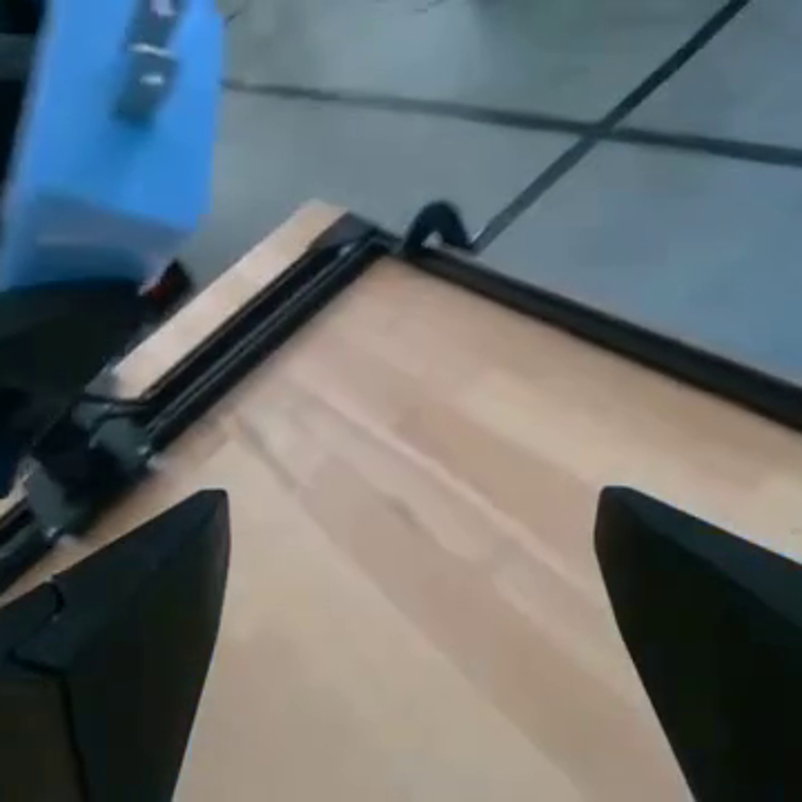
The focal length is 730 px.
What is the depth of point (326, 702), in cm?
45.5
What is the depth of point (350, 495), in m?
0.557
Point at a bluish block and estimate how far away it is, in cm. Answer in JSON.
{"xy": [110, 112], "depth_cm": 11.3}
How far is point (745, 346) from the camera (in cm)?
150.1
